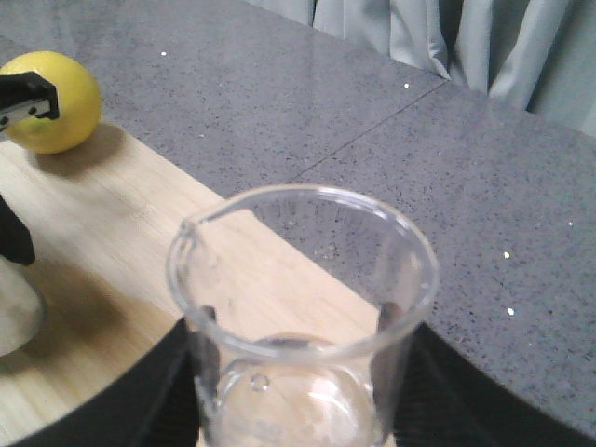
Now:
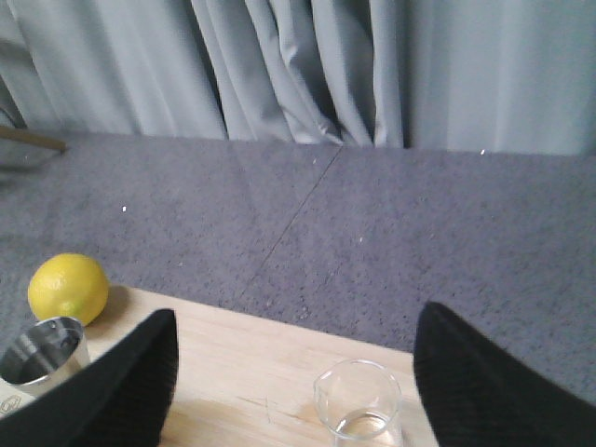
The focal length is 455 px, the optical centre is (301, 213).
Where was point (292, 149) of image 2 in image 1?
[384, 63]
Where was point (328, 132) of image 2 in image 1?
[437, 57]
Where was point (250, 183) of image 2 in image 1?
[319, 81]
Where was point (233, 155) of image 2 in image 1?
[311, 44]
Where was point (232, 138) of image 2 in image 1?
[317, 26]
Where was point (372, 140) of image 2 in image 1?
[488, 87]
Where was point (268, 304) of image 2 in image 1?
[291, 223]
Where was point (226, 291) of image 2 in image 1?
[243, 187]
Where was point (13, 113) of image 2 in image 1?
out of view
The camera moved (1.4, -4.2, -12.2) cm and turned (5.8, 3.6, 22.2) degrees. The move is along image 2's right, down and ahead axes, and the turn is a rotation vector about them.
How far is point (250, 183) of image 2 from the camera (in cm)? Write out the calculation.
Match in image 1: (319, 81)
Lens distortion: small
Corrected for the turn = (319, 81) rotated by (-5.8, -3.6, -22.2) degrees = (250, 137)
Shift in y = 137 − 183 = -46 px
Pixels from centre = 137 − 213 = -76 px
Depth = (focal length × move down − pixels from centre × move ahead) ÷ shift = (455 × (-4.2) − (-76) × (-12.2)) ÷ (-46) = (-1911 − 927.2) ÷ (-46) = -2838.2 ÷ (-46) = 61.7 cm
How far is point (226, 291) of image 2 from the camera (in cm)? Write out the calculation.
Match in image 1: (243, 187)
Lens distortion: small
Corrected for the turn = (243, 187) rotated by (-5.8, -3.6, -22.2) degrees = (217, 262)
Shift in y = 262 − 291 = -29 px
Pixels from centre = 262 − 213 = 49 px
Depth = (focal length × move down − pixels from centre × move ahead) ÷ shift = (455 × (-4.2) − 49 × (-12.2)) ÷ (-29) = (-1911 − (-597.8)) ÷ (-29) = -1313.2 ÷ (-29) = 45.3 cm
